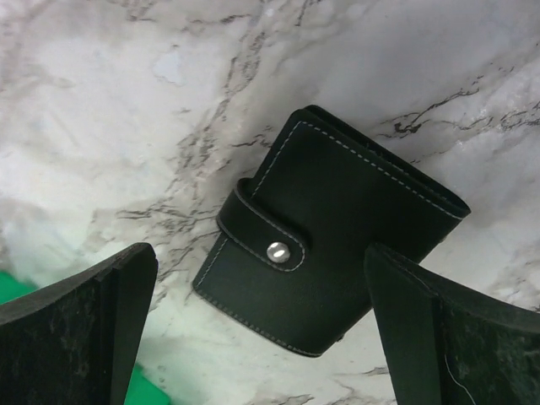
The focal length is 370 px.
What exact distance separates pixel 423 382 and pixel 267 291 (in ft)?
0.266

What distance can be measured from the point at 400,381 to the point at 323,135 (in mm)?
84

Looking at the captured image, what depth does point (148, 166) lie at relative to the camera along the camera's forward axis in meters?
0.176

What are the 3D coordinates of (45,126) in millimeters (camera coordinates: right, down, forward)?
(-113, -38, 182)

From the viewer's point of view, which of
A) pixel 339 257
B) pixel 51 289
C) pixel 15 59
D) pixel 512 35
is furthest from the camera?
pixel 15 59

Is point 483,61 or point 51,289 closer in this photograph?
point 51,289

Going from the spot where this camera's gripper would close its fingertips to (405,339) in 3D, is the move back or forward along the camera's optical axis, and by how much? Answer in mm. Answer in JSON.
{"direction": "back", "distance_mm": 44}

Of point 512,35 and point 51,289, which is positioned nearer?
point 51,289

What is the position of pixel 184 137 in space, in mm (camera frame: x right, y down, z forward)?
(-38, -29, 165)

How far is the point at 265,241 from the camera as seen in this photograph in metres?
0.150

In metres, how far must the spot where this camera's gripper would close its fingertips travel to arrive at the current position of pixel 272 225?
0.012

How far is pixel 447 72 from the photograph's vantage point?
5.03 inches

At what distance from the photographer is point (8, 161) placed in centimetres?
19.9

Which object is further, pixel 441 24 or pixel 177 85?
pixel 177 85

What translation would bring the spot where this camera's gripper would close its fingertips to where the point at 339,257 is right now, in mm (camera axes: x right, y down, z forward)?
(33, 3, -1)

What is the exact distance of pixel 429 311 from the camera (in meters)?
0.088

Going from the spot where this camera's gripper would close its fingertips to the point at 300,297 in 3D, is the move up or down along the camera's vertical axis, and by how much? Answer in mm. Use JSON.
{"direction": "down", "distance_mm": 22}

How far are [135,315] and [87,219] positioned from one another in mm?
97

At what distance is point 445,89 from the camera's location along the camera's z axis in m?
0.130

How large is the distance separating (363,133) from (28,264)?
221mm

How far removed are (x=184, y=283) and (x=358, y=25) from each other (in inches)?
6.04

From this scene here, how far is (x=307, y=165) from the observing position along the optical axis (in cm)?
13.6

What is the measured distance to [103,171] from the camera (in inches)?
7.28

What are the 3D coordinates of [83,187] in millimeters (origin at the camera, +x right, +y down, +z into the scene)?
(-99, -8, 193)

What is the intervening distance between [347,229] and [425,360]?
60 millimetres

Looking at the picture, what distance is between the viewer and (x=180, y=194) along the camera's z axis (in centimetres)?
17.9

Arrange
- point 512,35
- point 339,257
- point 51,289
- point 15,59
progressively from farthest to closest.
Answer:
point 15,59 > point 339,257 > point 512,35 > point 51,289
